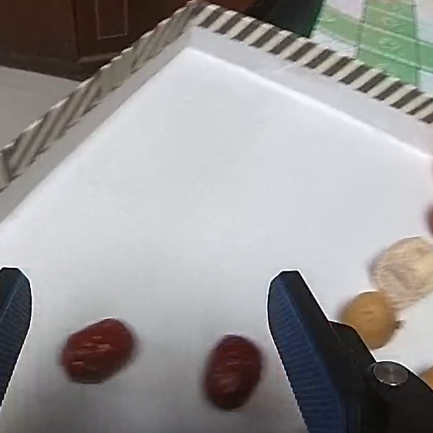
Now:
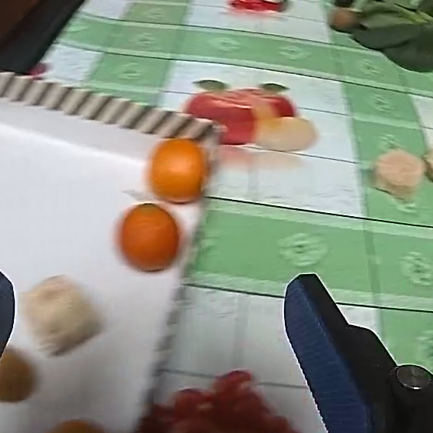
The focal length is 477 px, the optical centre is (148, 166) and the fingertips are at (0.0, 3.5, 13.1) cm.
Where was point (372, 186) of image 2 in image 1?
out of view
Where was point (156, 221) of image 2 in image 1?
out of view
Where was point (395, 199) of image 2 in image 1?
out of view
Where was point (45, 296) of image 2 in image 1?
[416, 254]
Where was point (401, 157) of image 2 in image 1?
out of view
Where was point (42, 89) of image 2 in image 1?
[353, 68]
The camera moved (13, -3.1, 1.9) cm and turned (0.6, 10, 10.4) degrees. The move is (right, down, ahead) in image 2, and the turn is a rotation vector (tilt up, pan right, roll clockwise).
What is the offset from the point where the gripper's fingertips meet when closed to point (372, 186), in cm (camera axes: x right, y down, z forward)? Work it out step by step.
In image 1: out of view, so can't triangulate
Depth ~ 27.0 cm
Right of the camera ~ 13.8 cm
Down from the camera ~ 1.2 cm
From the fingertips = (right, down, depth) - fingertips = (13.8, 1.2, 27.0) - (0.0, 3.5, 13.1) = (13.8, -2.3, 13.9) cm
If I closed now, would that point be between the fingertips? no
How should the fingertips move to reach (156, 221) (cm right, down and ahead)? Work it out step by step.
In image 1: out of view, so can't triangulate
Depth ~ 21.2 cm
Right of the camera = (x - centre x) * depth / focal length = (156 - 148) * 21.2 / 477 = 0.4 cm
Down from the camera = (y - centre y) * depth / focal length = (221 - 166) * 21.2 / 477 = 2.4 cm
From the fingertips = (right, down, depth) - fingertips = (0.4, 2.4, 21.2) - (0.0, 3.5, 13.1) = (0.4, -1.1, 8.1) cm
If I closed now, would that point be between the fingertips? no
